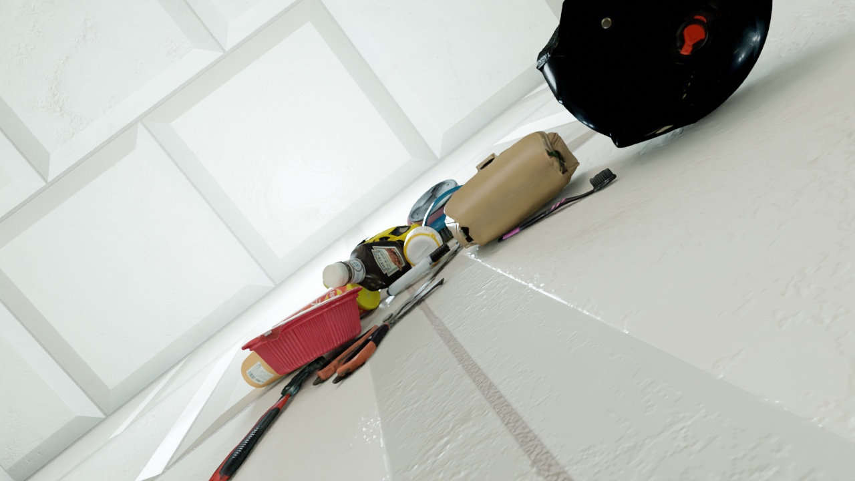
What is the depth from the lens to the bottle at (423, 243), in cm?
102.1
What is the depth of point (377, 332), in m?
0.814
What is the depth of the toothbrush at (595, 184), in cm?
77.9
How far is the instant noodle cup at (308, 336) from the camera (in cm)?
88.6
